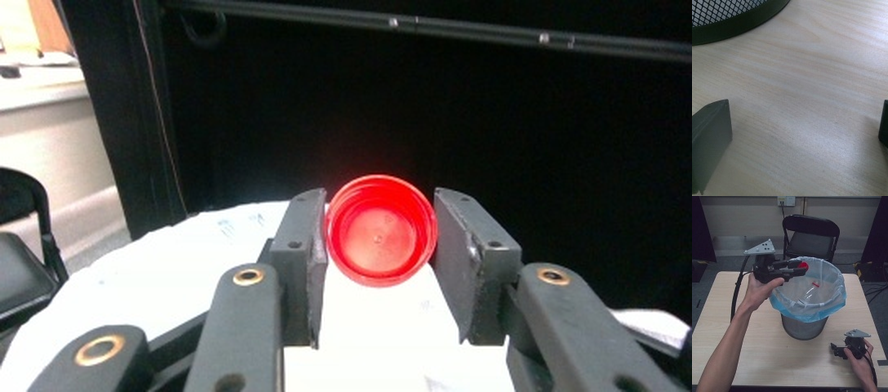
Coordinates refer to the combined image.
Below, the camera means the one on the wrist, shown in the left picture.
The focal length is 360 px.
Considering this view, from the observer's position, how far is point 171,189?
155.7 centimetres

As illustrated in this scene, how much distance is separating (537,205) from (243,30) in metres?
1.211

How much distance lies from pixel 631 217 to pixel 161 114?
168.6 cm

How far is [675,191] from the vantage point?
103.0cm

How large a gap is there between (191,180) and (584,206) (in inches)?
60.73

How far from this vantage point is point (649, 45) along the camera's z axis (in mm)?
923

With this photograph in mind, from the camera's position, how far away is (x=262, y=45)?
130.1 centimetres

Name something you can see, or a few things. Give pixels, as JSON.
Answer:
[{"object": "round red plastic bottle cap", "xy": [378, 231]}]

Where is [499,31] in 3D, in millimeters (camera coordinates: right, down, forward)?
(444, -479, 1026)

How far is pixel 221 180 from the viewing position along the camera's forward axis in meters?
1.626

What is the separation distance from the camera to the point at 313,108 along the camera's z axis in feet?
4.377

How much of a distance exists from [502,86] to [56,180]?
1.742 metres

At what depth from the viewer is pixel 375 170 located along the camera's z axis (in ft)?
4.431

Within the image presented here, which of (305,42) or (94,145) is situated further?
(94,145)

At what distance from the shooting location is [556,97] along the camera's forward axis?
104.6 centimetres

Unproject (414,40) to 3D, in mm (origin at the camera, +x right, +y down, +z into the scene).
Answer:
(218, -493, 1114)

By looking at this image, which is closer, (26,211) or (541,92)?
(26,211)
